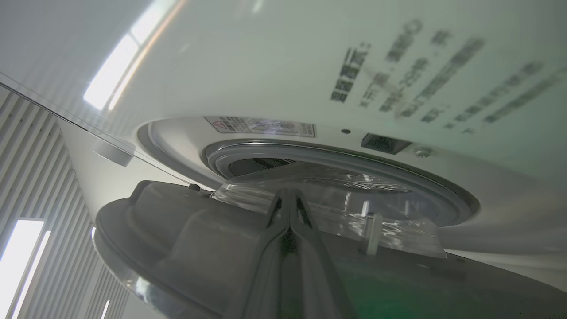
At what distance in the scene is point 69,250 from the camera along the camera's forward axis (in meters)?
2.384

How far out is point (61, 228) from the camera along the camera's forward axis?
2253mm

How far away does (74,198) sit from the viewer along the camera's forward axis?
230.9 cm
